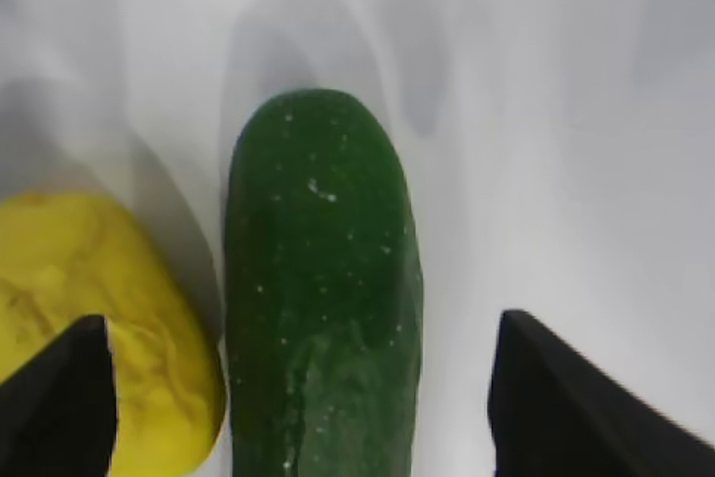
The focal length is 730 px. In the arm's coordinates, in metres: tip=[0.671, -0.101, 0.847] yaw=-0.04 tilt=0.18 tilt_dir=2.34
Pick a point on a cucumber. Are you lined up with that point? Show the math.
Cucumber: at (318, 357)
Where the gripper would land: (306, 328)
Error right in the picture ≈ 0.002 m
Error up in the picture ≈ -0.006 m
Picture right, in the arm's axes = (cos(yaw), sin(yaw)) = (cos(-0.04), sin(-0.04)) = (0.999, -0.040)
Picture up, in the arm's axes = (-sin(yaw), cos(yaw)) = (0.040, 0.999)
Move = error right × picture right + error up × picture up = 0.002 × (0.999, -0.040) + (-0.006) × (0.040, 0.999) = (0.002, -0.006) m
Target = tip + move = (0.671, -0.101) + (0.002, -0.006) = (0.673, -0.107) m
Distance to move = √(0.002² + (-0.006)²) = 0.006 m
Lined up (within 0.02 m)? 0.006 < 0.02, so yes
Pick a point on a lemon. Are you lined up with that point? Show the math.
Lemon: at (154, 385)
Where the gripper would land: (306, 328)
Error right in the picture ≈ -0.031 m
Error up in the picture ≈ -0.016 m
Picture right, in the arm's axes = (cos(yaw), sin(yaw)) = (cos(-0.04), sin(-0.04)) = (0.999, -0.040)
Picture up, in the arm's axes = (-sin(yaw), cos(yaw)) = (0.040, 0.999)
Move = error right × picture right + error up × picture up = -0.031 × (0.999, -0.040) + (-0.016) × (0.040, 0.999) = (-0.032, -0.015) m
Target = tip + move = (0.671, -0.101) + (-0.032, -0.015) = (0.639, -0.116) m
Distance to move = √((-0.032)² + (-0.015)²) = 0.035 m
Lined up (within 0.02 m)? 0.035 ≥ 0.02, so no
